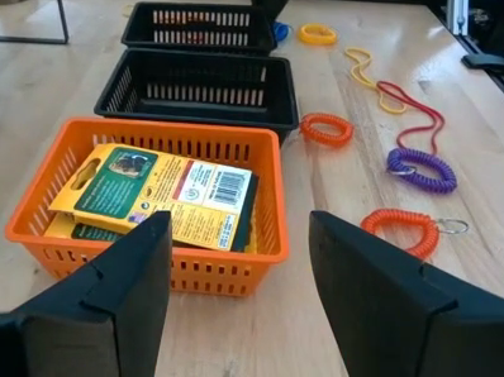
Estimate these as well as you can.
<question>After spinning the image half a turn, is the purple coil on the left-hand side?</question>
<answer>yes</answer>
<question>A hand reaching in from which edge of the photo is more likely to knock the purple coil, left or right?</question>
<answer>right</answer>
